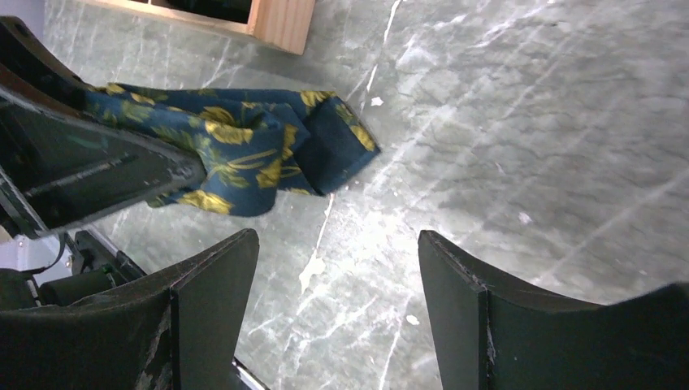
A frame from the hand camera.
Query: Is the closest approach of the TCP's axis to the wooden tray at (276, 28) within 2.8 cm?
(A) Yes
(B) No
Result: (B) No
Query: How far forward is the wooden tray at (276, 28), measured from the fingertips along where the gripper points?
(A) 22.6 cm
(B) 14.3 cm
Result: (B) 14.3 cm
